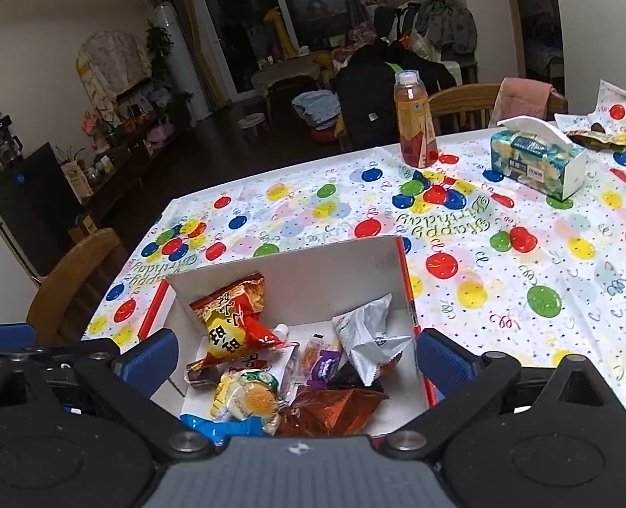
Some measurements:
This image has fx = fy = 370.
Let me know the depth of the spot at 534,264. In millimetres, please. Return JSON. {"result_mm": 422}
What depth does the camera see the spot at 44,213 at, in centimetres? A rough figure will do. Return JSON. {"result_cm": 194}
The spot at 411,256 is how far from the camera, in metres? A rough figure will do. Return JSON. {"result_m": 0.50}
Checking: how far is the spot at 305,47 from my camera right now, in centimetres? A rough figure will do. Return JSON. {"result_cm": 434}
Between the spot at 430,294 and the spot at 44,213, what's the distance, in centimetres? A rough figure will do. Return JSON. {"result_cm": 243}
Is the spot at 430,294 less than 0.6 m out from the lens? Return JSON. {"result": true}
